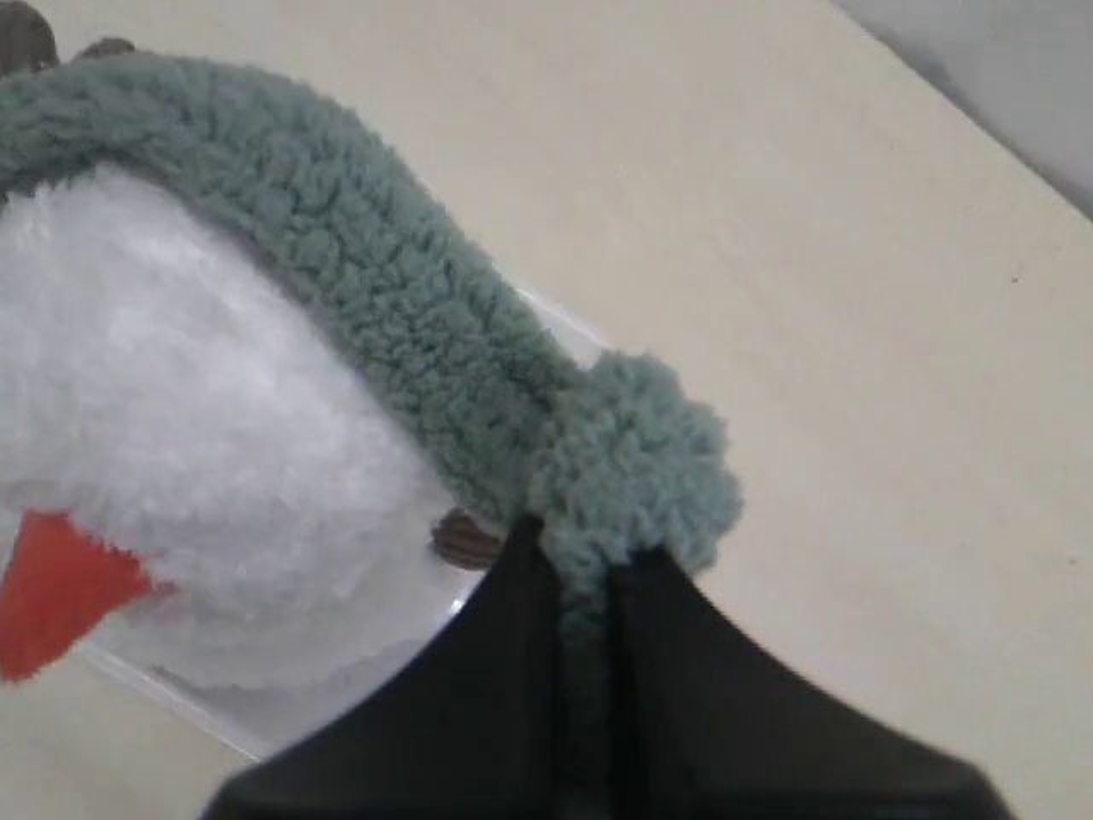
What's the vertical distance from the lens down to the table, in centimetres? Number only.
31.8
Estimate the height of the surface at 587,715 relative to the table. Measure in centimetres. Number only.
21.7
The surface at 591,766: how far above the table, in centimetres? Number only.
21.6
